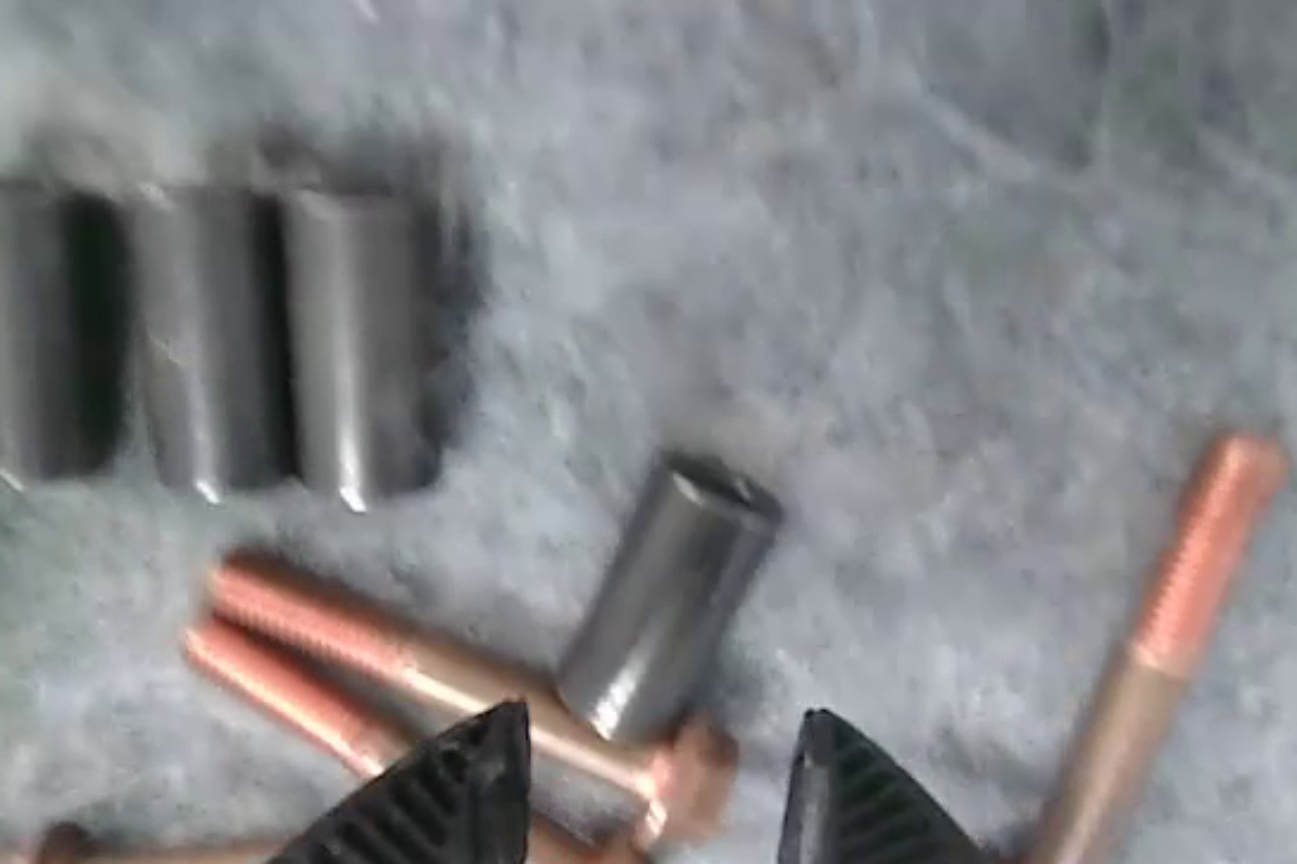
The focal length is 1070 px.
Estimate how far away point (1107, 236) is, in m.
0.132
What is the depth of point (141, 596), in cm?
16.5
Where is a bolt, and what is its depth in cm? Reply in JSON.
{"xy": [684, 777], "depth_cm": 15.5}
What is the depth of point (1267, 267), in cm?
13.2
